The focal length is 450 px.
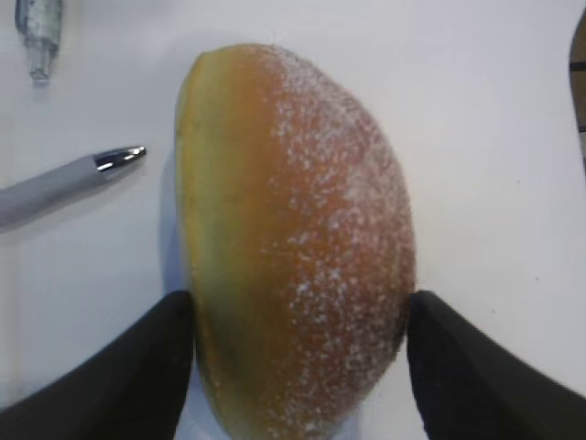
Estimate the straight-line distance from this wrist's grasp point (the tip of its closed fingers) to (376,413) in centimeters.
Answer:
5.6

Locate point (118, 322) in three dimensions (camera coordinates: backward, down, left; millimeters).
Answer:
(-153, 39, 59)

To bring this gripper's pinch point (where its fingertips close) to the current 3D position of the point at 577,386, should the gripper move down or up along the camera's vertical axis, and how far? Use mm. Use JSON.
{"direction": "down", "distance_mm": 31}

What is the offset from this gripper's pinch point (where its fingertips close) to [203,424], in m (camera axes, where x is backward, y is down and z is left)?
(-0.029, 0.040, 0.032)

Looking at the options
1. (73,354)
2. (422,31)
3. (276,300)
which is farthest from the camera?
(422,31)

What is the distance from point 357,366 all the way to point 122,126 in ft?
0.379

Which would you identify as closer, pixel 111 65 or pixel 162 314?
pixel 162 314

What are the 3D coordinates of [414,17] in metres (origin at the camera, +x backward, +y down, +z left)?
(-0.173, -0.071, -0.046)

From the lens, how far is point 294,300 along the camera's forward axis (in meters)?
0.098

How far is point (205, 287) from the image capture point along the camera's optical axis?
104 mm

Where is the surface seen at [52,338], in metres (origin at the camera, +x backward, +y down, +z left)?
(-0.151, 0.044, 0.080)

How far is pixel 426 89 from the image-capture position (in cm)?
16.9

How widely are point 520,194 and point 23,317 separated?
0.178m

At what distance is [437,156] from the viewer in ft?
0.544

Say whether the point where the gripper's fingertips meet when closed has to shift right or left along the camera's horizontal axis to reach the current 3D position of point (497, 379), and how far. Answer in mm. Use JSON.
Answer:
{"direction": "right", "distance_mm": 33}

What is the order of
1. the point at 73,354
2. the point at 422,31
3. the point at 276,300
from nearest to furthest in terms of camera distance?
1. the point at 276,300
2. the point at 73,354
3. the point at 422,31

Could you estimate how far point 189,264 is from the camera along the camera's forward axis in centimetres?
10.8

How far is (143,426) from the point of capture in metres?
0.084

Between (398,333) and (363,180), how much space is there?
0.039 metres

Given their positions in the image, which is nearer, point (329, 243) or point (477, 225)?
point (329, 243)

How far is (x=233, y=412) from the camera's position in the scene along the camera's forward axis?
0.348 feet

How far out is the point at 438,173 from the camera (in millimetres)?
165

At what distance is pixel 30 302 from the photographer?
15.3 centimetres

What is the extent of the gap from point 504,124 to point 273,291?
119mm

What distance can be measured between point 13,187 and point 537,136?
186 millimetres

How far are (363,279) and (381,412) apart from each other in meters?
0.075
